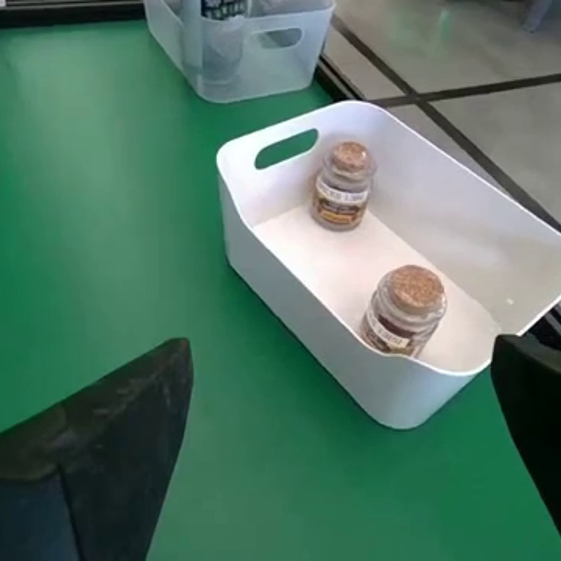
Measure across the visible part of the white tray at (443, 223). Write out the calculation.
Physical size ≈ 15.1 cm
Opposite edges: (285, 321), (457, 163)
Size in pixels = √((457 − 285)² + (321 − 163)²) = 234 px
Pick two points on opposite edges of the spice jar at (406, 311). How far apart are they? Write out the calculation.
Physical size ≈ 3.9 cm
Opposite edges: (373, 295), (435, 326)
Size in pixels = √((435 − 373)² + (326 − 295)²) = 69 px
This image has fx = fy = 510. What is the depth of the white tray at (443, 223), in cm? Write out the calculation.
Distance = focal length × physical size ÷ size in pixels = 510 × 15.1 ÷ 234 = 32.9 cm
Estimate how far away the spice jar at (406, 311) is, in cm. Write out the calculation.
Distance = focal length × physical size ÷ size in pixels = 510 × 3.9 ÷ 69 = 28.8 cm
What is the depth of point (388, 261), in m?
0.369
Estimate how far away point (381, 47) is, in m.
2.579
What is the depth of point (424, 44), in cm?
267.2
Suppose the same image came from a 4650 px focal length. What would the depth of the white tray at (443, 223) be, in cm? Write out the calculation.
Distance = focal length × physical size ÷ size in pixels = 4650 × 15.1 ÷ 234 = 300.1 cm
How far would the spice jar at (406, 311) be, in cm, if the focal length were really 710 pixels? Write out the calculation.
Distance = focal length × physical size ÷ size in pixels = 710 × 3.9 ÷ 69 = 40.1 cm
